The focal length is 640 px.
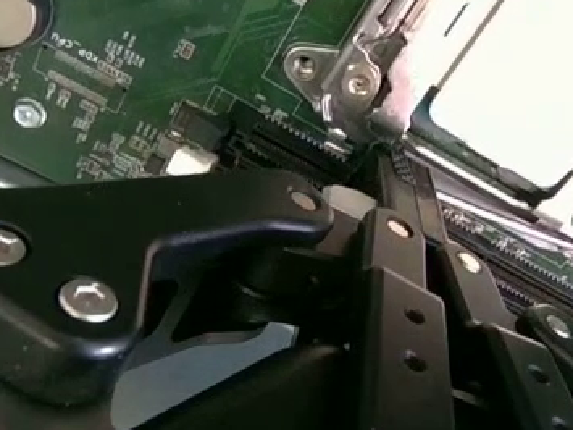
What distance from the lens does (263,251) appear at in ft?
0.35

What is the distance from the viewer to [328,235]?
0.12 meters

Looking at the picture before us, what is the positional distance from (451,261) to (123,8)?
0.09 m

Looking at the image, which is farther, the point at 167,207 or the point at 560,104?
the point at 560,104

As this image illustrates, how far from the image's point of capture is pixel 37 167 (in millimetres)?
175

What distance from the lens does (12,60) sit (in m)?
0.16

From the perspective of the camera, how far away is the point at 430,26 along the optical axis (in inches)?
5.43

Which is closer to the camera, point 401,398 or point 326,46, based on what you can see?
point 401,398

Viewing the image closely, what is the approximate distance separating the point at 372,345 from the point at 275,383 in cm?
1.3

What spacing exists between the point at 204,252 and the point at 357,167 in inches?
2.81

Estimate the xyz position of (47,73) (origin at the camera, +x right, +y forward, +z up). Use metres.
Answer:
(-0.058, 0.161, 0.034)

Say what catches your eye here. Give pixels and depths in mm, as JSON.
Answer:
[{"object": "cpu", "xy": [551, 68], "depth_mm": 138}]

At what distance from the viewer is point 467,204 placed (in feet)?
0.54

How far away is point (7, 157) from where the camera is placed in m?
0.17

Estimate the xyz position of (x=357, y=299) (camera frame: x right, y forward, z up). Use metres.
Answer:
(0.011, 0.096, -0.013)

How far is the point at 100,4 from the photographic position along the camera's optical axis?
5.92 inches

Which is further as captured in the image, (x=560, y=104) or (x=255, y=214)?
(x=560, y=104)

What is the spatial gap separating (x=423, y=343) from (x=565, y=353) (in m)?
0.04
